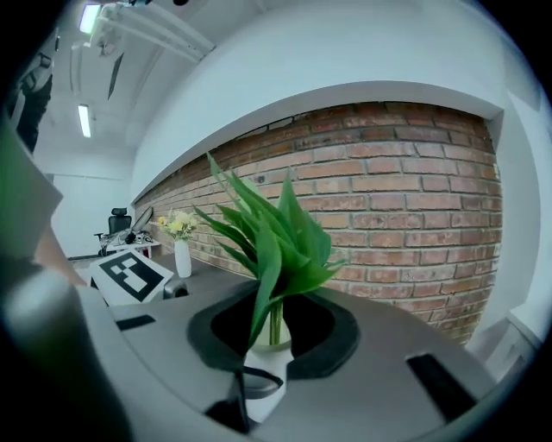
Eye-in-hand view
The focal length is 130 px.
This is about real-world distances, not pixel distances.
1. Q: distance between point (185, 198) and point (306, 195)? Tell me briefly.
Estimated: 90.4 cm.
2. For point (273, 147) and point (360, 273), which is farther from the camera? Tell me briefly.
The farther one is point (273, 147).
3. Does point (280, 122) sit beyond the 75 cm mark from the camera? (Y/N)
N.
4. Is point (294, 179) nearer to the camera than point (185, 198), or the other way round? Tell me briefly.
Point (294, 179), by the look of it.
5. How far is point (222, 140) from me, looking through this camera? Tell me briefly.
Point (222, 140) sits about 57.5 cm away.
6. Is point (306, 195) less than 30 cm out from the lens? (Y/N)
N.
